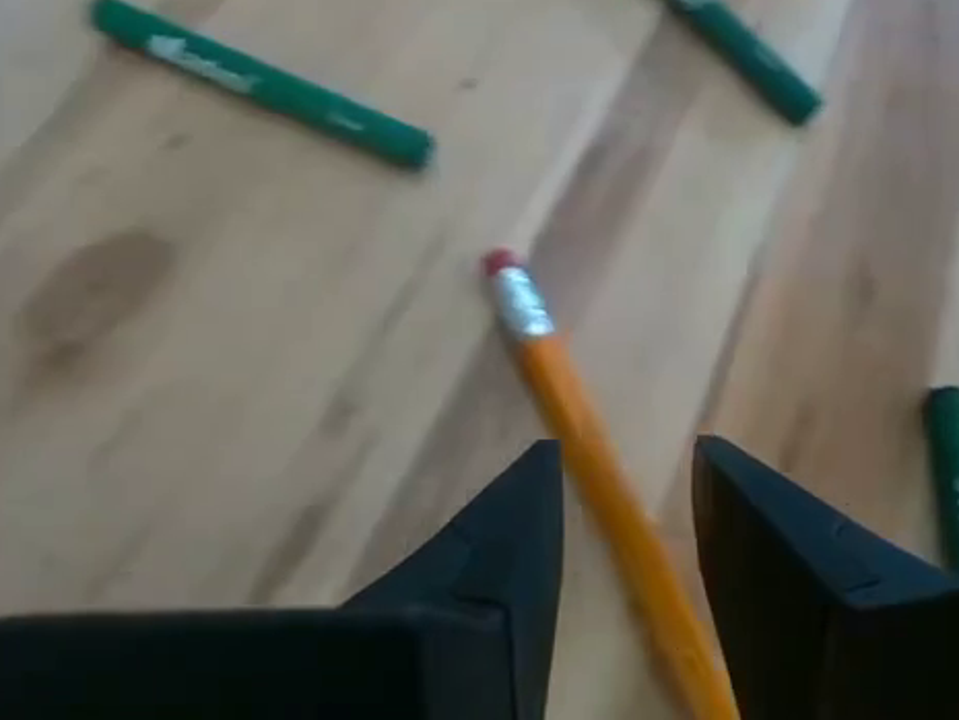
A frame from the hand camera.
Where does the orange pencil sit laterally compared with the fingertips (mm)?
Right: 9 millimeters.
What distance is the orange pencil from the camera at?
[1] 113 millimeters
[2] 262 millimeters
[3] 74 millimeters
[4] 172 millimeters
1
